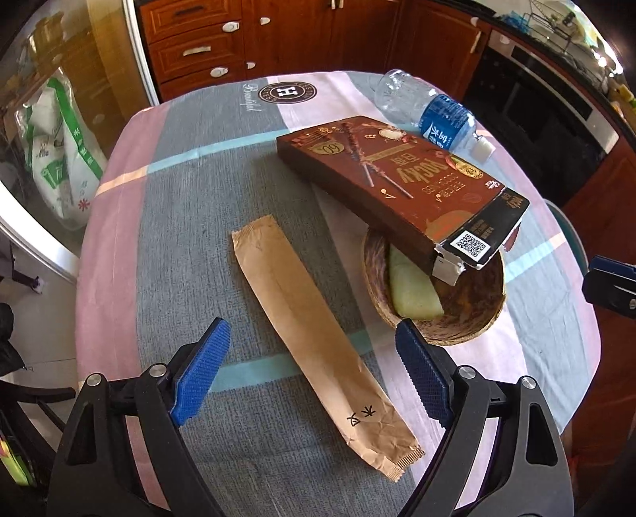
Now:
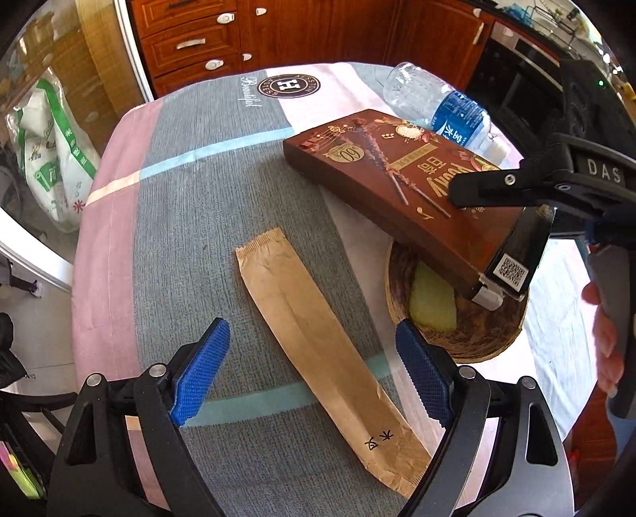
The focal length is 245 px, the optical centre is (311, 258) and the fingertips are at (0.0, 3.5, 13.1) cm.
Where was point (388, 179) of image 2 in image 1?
[360, 168]
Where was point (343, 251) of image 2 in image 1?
[329, 235]
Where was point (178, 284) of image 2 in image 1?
[178, 263]
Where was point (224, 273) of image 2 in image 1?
[220, 253]
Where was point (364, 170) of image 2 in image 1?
[341, 160]
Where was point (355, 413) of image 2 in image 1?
[338, 386]
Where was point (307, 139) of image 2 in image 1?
[297, 137]
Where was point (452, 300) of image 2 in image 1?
[431, 287]
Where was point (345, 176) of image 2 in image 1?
[323, 165]
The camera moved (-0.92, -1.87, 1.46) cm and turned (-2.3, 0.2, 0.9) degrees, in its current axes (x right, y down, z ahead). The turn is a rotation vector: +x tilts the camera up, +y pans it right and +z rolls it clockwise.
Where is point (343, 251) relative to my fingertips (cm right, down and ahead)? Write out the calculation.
Match in image 1: (329, 235)
Lens distortion: small
Corrected for the turn = (329, 235) rotated by (2.3, -0.2, -0.9) degrees = (328, 225)
Shift in y = 225 - 251 = -26 px
Pixels from centre = 225 - 258 = -33 px
Depth = (focal length × move down - pixels from centre × move ahead) / shift = (245 × (-1.87) - (-33) × 1.46) / (-26) = (-458.15 - (-48.18)) / (-26) = -409.97 / (-26) = 15.8 cm
Right of the camera = (x - centre x) × depth / focal length = (343 - 311) × 15.8 / 245 = 2.1 cm
Down from the camera = (y - centre y) × depth / focal length = (251 - 258) × 15.8 / 245 = -0.5 cm
From the fingertips = (right, down, depth) - fingertips = (2.1, -0.5, 15.8) - (0.0, 3.5, 13.1) = (2.1, -4.0, 2.7) cm
Between the fingers? no
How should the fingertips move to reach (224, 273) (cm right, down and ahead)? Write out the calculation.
Match in image 1: (220, 253)
Lens distortion: small
Corrected for the turn = (220, 253) rotated by (2.3, -0.2, -0.9) degrees = (219, 245)
Shift in y = 245 - 273 = -28 px
Pixels from centre = 245 - 258 = -13 px
Depth = (focal length × move down - pixels from centre × move ahead) / shift = (245 × (-1.87) - (-13) × 1.46) / (-28) = (-458.15 - (-18.98)) / (-28) = -439.17 / (-28) = 15.7 cm
Right of the camera ≈ -5.8 cm
Down from the camera ≈ 1.0 cm
From the fingertips = (right, down, depth) - fingertips = (-5.8, 1.0, 15.7) - (0.0, 3.5, 13.1) = (-5.8, -2.5, 2.6) cm
Between the fingers? no
